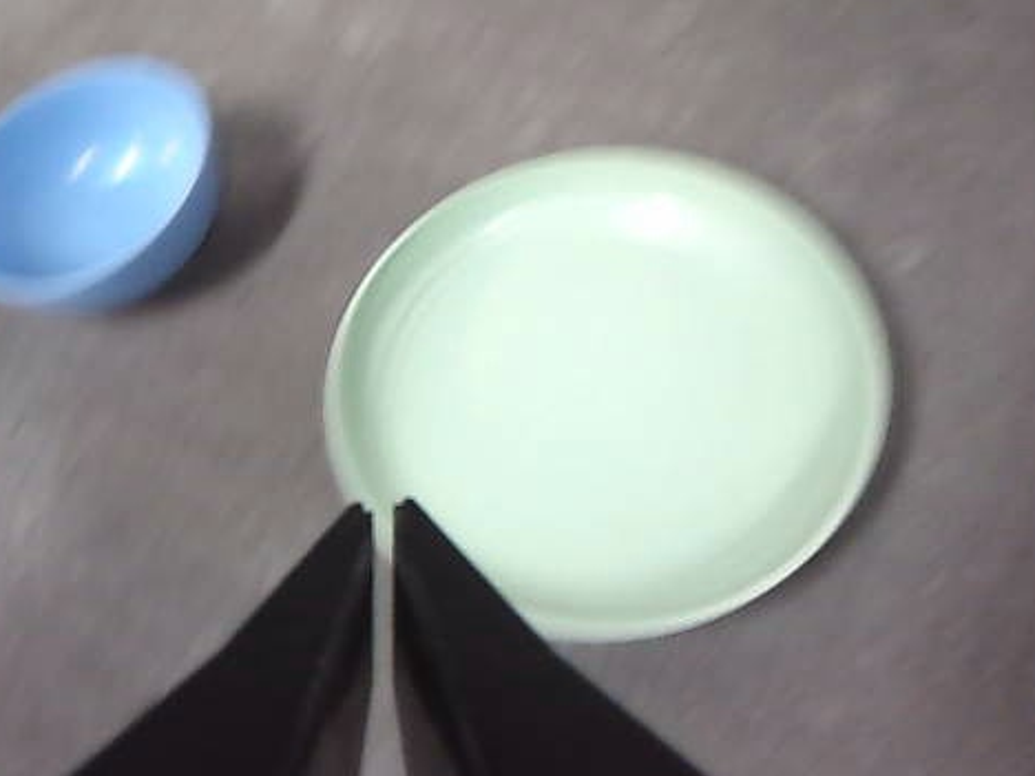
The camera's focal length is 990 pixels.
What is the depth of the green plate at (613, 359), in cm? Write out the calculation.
Physical span ≈ 20.0 cm
Edge pixels: (379, 262), (848, 512)
Span in pixels = √((848 − 379)² + (512 − 262)²) = 531 px
Distance from the camera = focal length × physical span / span in pixels = 990 × 20.0 / 531 = 37.3 cm
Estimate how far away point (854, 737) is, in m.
0.309
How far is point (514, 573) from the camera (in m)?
0.360
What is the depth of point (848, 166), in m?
0.413
